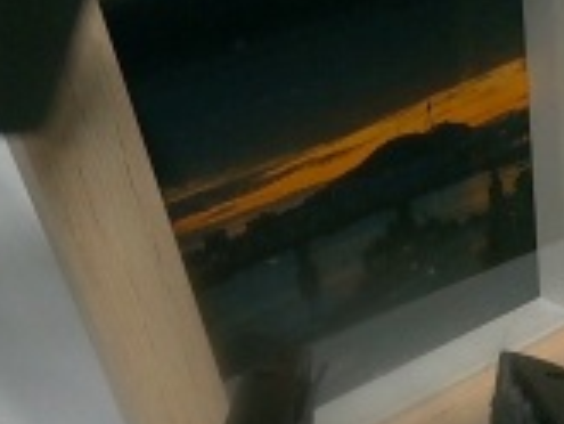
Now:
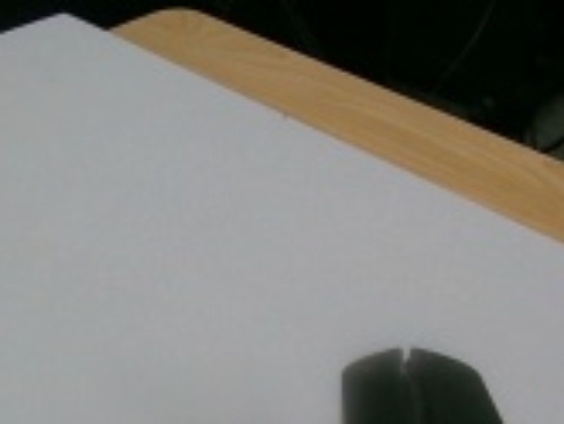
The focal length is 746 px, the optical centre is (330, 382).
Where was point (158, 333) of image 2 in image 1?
hidden
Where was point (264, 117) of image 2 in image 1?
out of view
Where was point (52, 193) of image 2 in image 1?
out of view
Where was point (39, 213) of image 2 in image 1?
out of view
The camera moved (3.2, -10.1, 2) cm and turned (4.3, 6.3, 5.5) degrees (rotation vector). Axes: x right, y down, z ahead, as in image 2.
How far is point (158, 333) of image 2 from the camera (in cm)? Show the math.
Same point in image 1: hidden, so can't triangulate
Estimated depth ~ 29.2 cm
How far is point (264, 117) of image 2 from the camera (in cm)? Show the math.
Same point in image 1: out of view, so can't triangulate
Estimated depth ~ 40.6 cm
